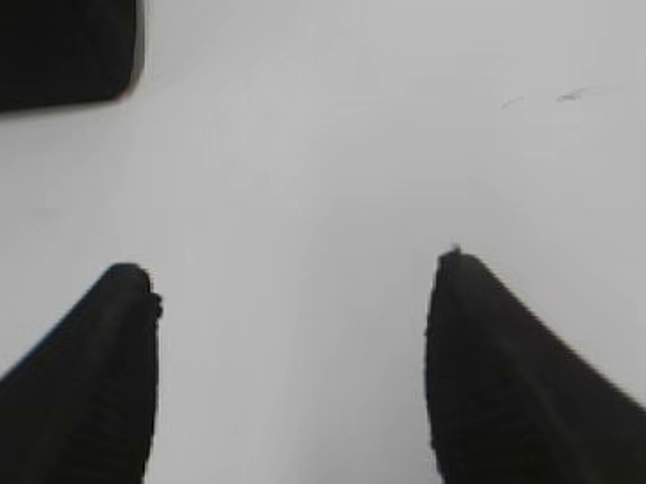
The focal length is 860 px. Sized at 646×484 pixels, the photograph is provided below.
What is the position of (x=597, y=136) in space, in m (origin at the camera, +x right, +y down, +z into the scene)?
(0.122, -0.047, 0.387)

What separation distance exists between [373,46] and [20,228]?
0.183 m

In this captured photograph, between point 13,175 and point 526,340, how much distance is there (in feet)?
1.093

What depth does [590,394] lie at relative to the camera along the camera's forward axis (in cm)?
8.7

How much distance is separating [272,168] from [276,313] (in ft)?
0.225

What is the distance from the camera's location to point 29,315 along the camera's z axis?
356mm

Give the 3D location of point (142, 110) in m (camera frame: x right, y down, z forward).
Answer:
(-0.085, -0.061, 0.400)

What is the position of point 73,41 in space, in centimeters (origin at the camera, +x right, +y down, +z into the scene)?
(-10.8, -8.6, 36.6)

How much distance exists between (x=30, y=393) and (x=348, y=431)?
256 millimetres

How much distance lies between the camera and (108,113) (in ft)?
1.311

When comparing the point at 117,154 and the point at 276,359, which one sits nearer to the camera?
the point at 276,359

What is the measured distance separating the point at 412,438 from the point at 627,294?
105 mm

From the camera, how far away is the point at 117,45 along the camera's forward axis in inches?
14.95

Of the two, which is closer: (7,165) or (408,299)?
(408,299)

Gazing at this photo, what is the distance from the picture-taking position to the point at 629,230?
1.202 ft

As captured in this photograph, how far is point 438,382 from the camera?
0.380 ft

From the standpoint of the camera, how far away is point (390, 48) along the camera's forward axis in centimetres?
41.3

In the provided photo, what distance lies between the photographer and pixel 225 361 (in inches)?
13.57

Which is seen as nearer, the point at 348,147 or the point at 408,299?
the point at 408,299

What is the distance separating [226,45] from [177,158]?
0.224 feet

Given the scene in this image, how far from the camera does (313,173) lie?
38.2 centimetres
